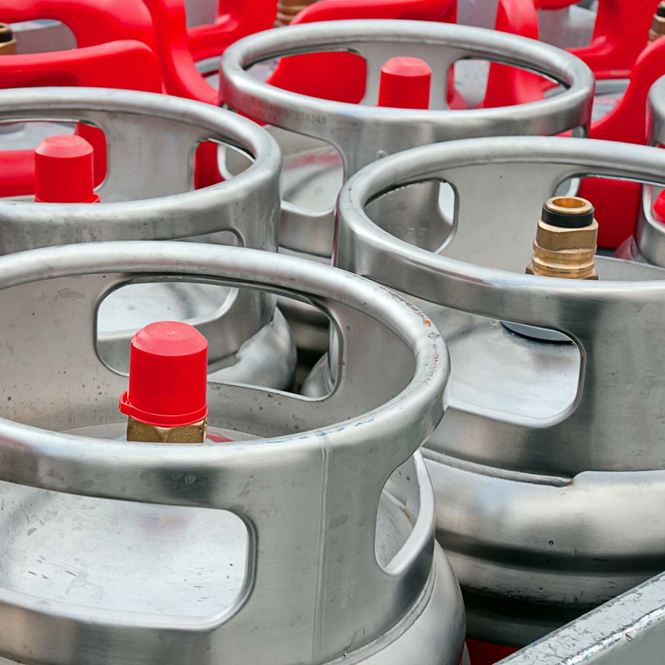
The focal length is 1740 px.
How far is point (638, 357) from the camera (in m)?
0.799
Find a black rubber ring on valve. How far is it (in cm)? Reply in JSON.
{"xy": [566, 219], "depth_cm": 91.0}
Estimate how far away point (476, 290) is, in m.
0.794
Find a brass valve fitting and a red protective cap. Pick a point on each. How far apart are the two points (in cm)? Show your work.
Brass valve fitting: pixel (565, 240), depth ≈ 90.6 cm
Red protective cap: pixel (166, 376), depth ≈ 72.6 cm
Offset in the image plane ≈ 20.1 cm
Depth offset = 90.6 - 72.6 = 18.0 cm
Straight-line distance = sqrt(offset in the image plane^2 + depth offset^2) = sqrt(20.1^2 + 18.0^2) = 27.0 cm
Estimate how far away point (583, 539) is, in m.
0.830
